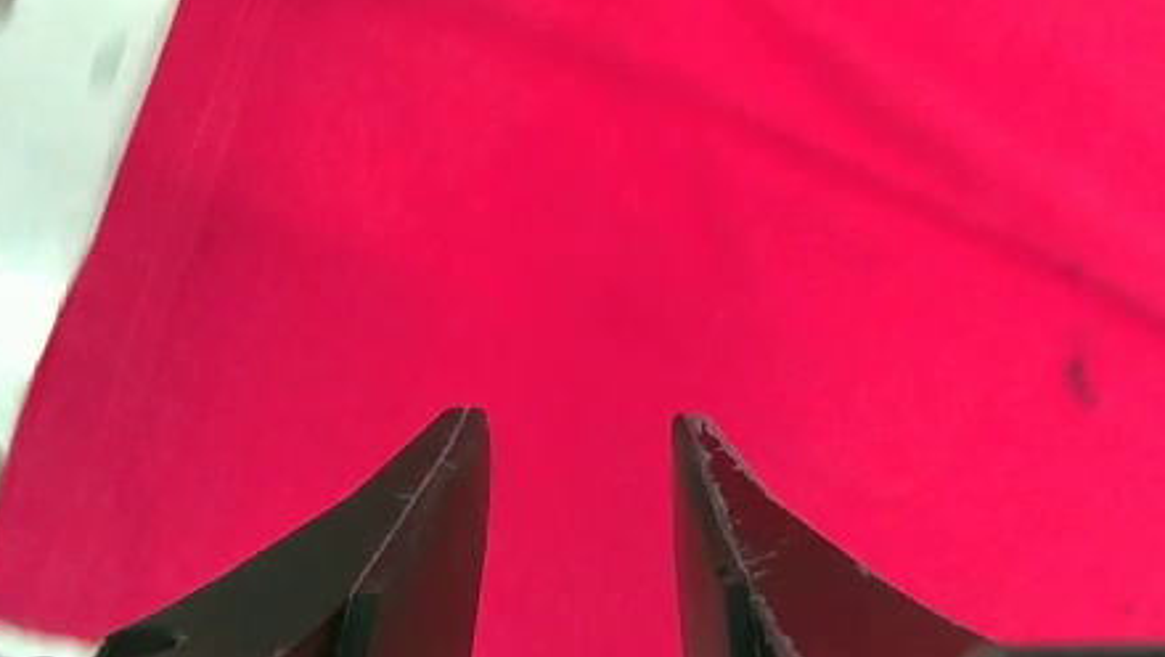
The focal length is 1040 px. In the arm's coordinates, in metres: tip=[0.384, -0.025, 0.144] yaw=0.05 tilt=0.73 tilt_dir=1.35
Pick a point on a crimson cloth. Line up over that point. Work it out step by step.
Crimson cloth: at (673, 49)
Spot straight below the gripper: (482, 284)
Gap right in the picture ~ 0.051 m
Gap up in the picture ~ 0.063 m
Picture right, in the arm's axes = (cos(yaw), sin(yaw)) = (cos(0.05), sin(0.05)) = (0.999, 0.050)
Picture up, in the arm's axes = (-sin(yaw), cos(yaw)) = (-0.050, 0.999)
Move = gap right * picture right + gap up * picture up = 0.051 * (0.999, 0.050) + 0.063 * (-0.050, 0.999) = (0.048, 0.065) m
Target = tip + move = (0.384, -0.025) + (0.048, 0.065) = (0.432, 0.040) m
Distance to move = sqrt(0.048**2 + 0.065**2) = 0.081 m
Lined up to begin with (within 0.02 m)? 0.081 >= 0.02, so no
